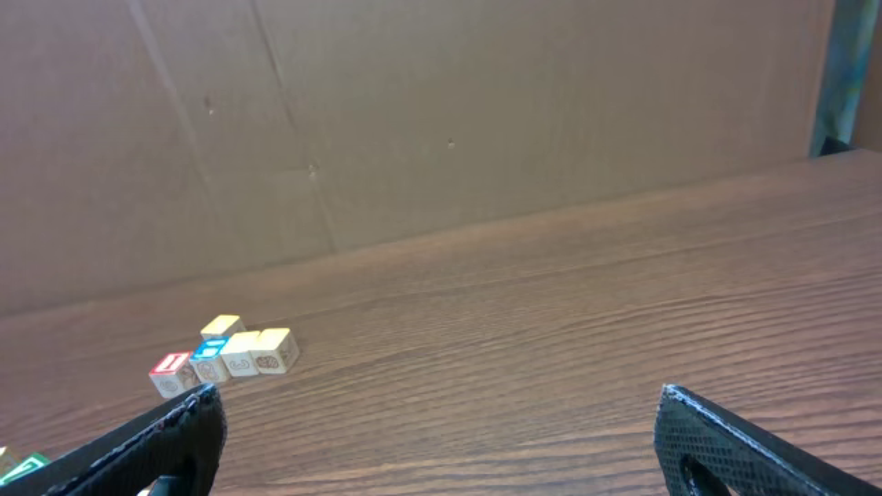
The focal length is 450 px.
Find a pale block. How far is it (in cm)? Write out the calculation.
Position in the image: (273, 350)
Edge pixels: (251, 351), (298, 351)
Apparent span = 298 - 251 = 47 px
Actual span ≈ 4.2 cm
Distance from the camera = focal length * actual span / apparent span = 450 * 4.2 / 47 = 40.2 cm
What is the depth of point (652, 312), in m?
0.389
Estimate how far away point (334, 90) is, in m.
0.555
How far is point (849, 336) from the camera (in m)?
0.319
